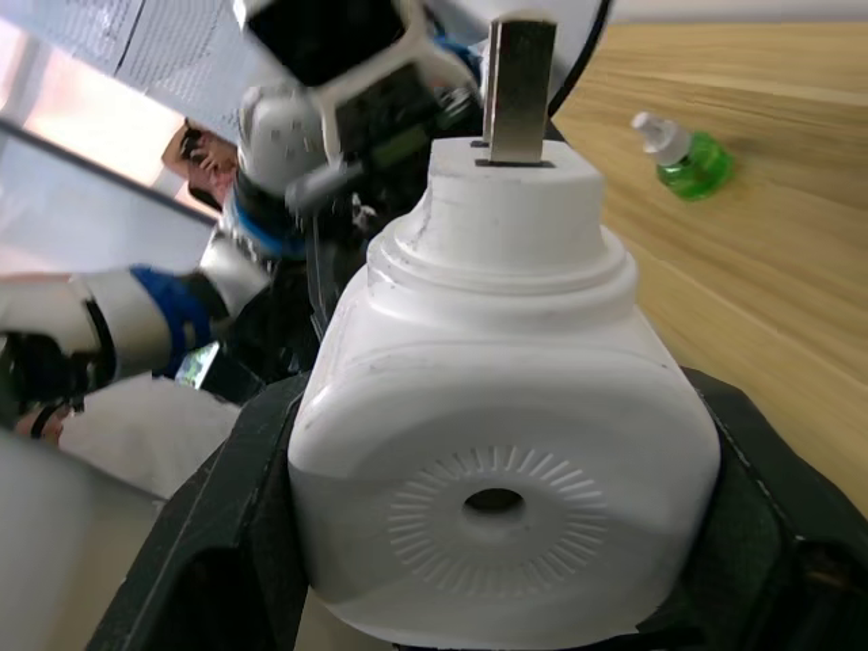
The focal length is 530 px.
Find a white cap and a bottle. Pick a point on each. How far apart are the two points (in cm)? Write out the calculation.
White cap: at (667, 141), depth ≈ 36.0 cm
Bottle: at (695, 166), depth ≈ 37.1 cm
Gap across the image ≈ 2.8 cm
Depth gap = 37.1 − 36.0 = 1.1 cm
Straight-line distance = √(gap across the image² + depth gap²) = √(2.8² + 1.1²) = 3.0 cm
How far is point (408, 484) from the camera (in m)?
0.068
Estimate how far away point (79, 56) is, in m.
1.077
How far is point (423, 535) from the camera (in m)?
0.073
